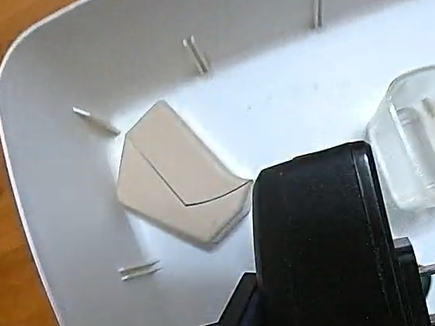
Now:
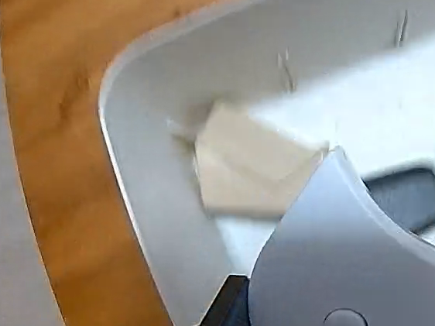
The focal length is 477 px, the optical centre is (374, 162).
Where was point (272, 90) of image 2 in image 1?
[185, 73]
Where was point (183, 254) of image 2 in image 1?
[79, 239]
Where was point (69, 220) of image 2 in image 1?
out of view
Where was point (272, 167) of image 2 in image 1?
[177, 151]
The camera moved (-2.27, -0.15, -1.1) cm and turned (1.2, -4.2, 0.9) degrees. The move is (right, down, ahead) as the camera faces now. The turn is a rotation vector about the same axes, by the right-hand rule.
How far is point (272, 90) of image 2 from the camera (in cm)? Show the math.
Match in image 1: (185, 73)
Lens distortion: too large to triangulate
Depth: about 21.4 cm
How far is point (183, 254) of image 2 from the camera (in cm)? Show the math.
Match in image 1: (79, 239)
Lens distortion: too large to triangulate
Depth: about 15.5 cm
